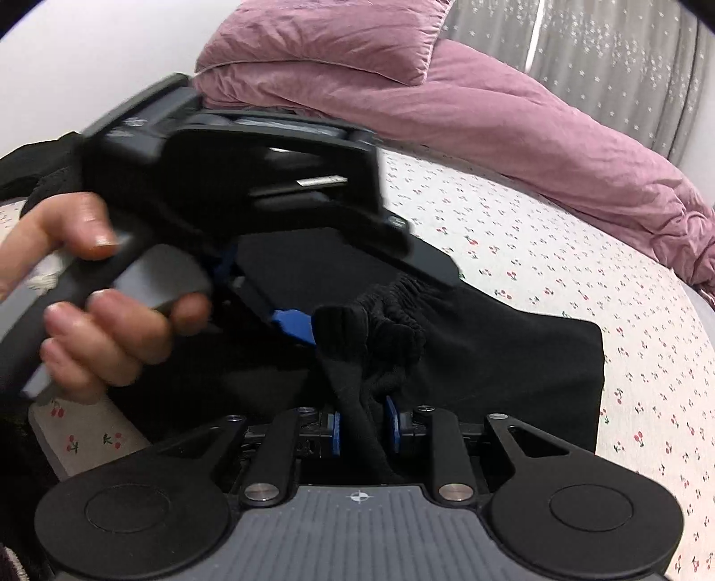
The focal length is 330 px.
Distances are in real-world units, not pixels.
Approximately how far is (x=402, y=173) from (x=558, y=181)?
13.17 inches

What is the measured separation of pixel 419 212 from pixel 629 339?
30.5 centimetres

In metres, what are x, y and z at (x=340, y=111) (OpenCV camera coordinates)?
(-0.050, -0.431, 0.611)

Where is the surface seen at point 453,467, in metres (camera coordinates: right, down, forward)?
(0.019, 0.033, 0.062)

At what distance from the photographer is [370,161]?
0.330 feet

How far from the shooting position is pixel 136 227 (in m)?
0.110

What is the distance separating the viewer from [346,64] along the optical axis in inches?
22.02

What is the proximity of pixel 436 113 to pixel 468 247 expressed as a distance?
0.373 m

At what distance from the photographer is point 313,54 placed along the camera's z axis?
55.9cm

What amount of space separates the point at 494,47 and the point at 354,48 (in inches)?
73.66

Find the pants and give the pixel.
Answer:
(513,362)

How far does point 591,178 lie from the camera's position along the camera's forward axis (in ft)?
1.679

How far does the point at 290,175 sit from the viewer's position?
10.9cm

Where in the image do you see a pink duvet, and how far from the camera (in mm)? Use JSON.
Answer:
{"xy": [469, 107], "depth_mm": 536}

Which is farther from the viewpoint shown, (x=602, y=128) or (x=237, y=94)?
(x=237, y=94)

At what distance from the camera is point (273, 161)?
0.342ft

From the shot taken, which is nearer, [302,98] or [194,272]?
[194,272]

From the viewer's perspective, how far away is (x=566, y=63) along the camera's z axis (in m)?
1.390
